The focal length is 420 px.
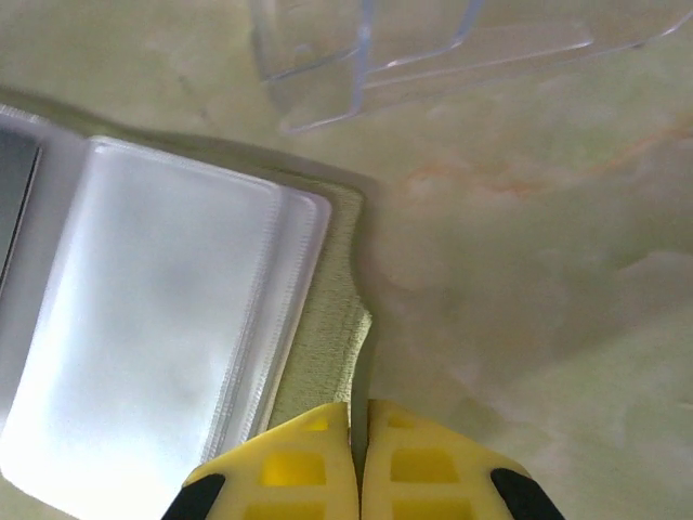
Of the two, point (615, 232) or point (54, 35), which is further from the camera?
point (54, 35)

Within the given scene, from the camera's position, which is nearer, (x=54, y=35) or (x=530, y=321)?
(x=530, y=321)

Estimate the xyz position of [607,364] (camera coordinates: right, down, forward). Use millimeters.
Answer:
(66, 26, 106)

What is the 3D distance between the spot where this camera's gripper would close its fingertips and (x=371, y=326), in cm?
2.9

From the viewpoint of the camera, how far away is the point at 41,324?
12.9cm

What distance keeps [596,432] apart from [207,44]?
0.494 ft

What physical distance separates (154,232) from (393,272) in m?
0.07

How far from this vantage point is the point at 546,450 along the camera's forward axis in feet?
0.35

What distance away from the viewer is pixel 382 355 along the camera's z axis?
114 mm

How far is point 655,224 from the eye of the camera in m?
0.10

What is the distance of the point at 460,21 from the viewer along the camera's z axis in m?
0.11

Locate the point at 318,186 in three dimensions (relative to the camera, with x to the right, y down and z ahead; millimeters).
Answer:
(-9, -20, 117)

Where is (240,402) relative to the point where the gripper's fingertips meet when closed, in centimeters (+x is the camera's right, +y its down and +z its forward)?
(-3.3, 0.4, 2.7)

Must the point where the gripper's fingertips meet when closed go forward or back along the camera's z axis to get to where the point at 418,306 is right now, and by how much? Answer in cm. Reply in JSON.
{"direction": "forward", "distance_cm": 2.0}

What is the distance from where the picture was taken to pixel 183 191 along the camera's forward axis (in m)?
0.12

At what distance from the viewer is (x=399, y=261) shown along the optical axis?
4.49 inches

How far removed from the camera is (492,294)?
0.11 meters

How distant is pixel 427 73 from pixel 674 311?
88mm

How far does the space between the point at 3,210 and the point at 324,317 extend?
0.11m

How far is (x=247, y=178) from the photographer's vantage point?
12.0 centimetres

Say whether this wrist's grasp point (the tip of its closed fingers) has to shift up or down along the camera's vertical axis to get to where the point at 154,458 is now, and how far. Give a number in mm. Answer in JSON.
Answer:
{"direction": "down", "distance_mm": 21}

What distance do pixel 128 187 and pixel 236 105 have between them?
4.1cm

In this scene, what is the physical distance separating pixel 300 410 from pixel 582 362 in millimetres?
76

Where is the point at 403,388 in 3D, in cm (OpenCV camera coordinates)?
(1.5, 3.4, 11.4)

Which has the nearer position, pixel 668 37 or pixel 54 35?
pixel 668 37
